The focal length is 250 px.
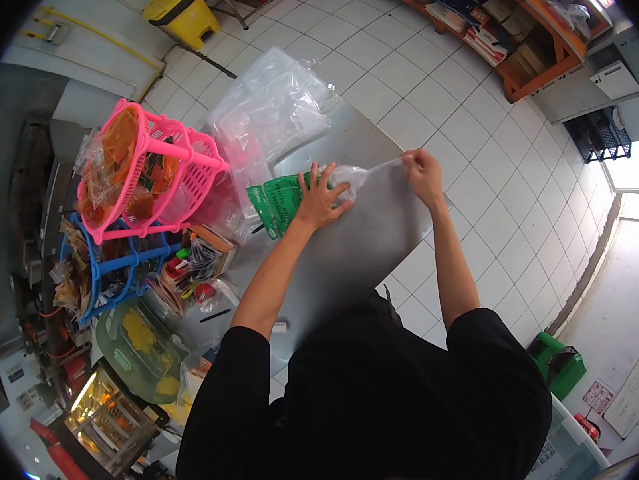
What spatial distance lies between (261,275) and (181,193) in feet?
1.27

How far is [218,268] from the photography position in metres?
0.61

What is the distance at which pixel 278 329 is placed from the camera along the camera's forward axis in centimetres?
65.2

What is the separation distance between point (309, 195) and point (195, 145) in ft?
1.19

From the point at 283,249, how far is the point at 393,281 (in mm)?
1215

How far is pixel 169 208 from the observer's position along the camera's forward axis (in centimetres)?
62.3

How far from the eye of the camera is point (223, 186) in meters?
0.67

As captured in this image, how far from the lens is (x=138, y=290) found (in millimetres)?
653

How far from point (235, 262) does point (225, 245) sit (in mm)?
88

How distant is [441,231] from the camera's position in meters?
0.44

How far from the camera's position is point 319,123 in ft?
1.93

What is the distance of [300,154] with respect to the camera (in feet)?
2.02

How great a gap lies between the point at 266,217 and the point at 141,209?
333mm

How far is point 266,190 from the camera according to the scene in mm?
605

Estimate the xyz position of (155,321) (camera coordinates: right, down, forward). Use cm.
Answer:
(-63.7, 30.8, 75.1)

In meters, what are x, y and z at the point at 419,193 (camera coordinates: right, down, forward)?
(0.206, -0.096, 0.469)

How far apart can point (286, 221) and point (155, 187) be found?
34.9 centimetres

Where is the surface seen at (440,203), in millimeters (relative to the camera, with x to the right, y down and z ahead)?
(241, -75, 446)
